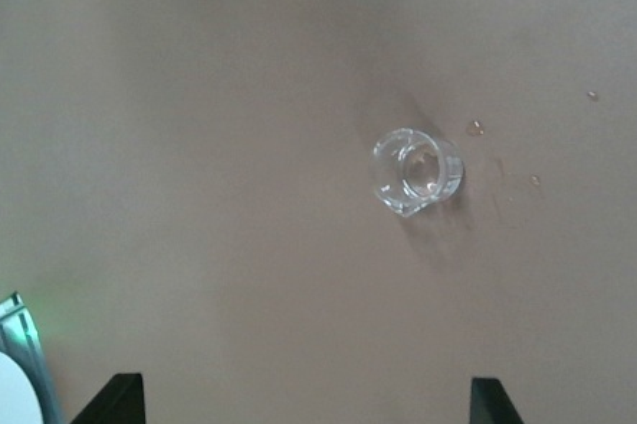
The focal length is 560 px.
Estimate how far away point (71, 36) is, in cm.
52.8
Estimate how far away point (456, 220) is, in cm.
37.7
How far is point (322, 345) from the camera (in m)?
0.422
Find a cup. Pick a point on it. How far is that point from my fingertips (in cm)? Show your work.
Where the fingertips would meet: at (312, 388), depth ≈ 16.4 cm
Cup: at (417, 168), depth ≈ 38.7 cm
Ahead = object depth - fingertip depth = 38.7 - 16.4 = 22.3 cm
Right of the fingertips ≈ 5.9 cm
Down from the fingertips ≈ -7.2 cm
Straight-line distance = √(ahead² + right² + down²) = √(22.3² + 5.9² + (-7.2)²) = 24.2 cm
